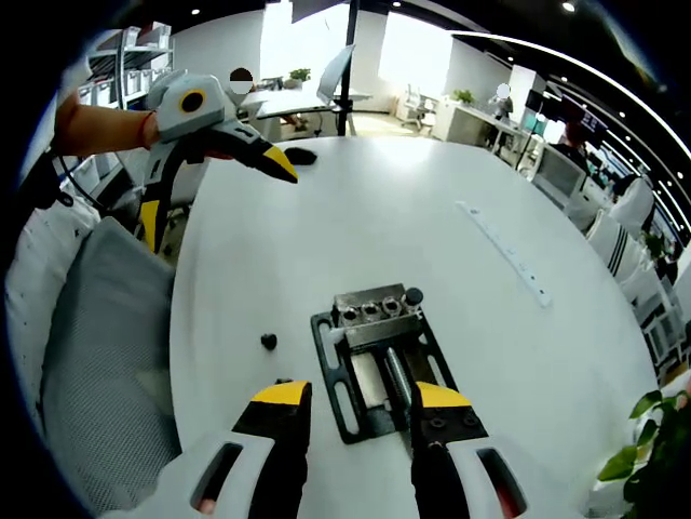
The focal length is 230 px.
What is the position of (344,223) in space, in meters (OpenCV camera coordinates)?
(-0.018, -0.092, 0.384)

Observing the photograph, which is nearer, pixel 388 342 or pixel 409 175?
pixel 388 342

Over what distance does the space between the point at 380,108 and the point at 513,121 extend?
2.710m

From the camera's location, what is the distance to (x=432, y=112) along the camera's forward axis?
3327 millimetres

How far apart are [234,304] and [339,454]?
0.218m

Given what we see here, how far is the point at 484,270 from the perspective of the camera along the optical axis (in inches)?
13.78

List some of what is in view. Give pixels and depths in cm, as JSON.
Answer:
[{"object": "vise", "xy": [378, 350], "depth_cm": 22.0}]

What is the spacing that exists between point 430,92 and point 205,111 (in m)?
5.024

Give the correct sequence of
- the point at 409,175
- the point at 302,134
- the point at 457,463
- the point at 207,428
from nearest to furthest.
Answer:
1. the point at 457,463
2. the point at 207,428
3. the point at 409,175
4. the point at 302,134

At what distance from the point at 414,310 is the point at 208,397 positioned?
0.249 meters

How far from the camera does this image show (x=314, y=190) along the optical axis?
0.439 meters

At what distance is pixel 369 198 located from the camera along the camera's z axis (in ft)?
1.444

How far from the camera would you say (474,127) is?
299.1 cm

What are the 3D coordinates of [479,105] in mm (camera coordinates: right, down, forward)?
(2735, -3776, 3426)

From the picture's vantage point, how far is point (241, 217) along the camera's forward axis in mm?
373

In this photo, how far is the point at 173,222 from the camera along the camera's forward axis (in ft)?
4.338

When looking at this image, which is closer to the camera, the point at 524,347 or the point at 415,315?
the point at 415,315

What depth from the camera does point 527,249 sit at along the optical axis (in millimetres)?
411
